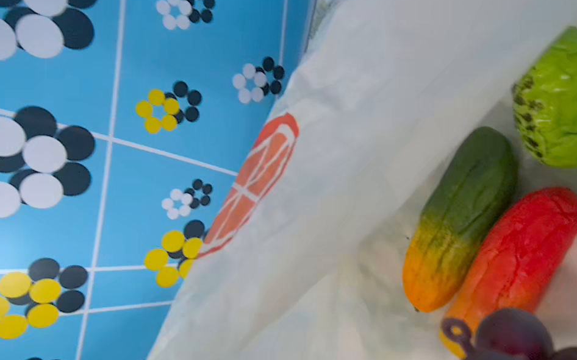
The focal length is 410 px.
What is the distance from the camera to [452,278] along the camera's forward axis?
0.826ft

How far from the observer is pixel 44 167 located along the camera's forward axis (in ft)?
1.516

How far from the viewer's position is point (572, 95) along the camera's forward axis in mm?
195

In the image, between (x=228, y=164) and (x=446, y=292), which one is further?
(x=228, y=164)

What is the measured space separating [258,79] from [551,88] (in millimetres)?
401

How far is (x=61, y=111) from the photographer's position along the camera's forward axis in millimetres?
458

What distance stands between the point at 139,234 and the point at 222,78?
20.6 cm

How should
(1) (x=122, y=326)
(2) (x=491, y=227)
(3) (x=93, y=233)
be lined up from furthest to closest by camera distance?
1. (1) (x=122, y=326)
2. (3) (x=93, y=233)
3. (2) (x=491, y=227)

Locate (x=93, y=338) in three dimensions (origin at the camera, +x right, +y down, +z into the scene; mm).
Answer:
(-234, 186, 529)

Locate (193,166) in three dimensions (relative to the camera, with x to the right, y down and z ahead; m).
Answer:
(-0.112, -0.013, 0.540)

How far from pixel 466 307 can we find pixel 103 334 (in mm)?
464

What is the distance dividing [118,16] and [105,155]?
13.6cm

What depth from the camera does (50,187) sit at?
18.43 inches

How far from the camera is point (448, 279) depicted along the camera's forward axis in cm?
25.3

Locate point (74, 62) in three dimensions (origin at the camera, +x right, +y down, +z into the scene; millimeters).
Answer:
(-205, -106, 454)

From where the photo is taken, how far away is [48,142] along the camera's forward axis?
459mm

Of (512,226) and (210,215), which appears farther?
(210,215)

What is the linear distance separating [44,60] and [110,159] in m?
0.104

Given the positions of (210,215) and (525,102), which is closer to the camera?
(525,102)

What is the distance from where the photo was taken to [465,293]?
0.777 feet

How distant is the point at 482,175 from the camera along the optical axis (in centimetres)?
24.7

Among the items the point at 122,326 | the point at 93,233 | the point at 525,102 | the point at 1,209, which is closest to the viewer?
the point at 525,102

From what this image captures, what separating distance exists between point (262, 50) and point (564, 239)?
16.86 inches
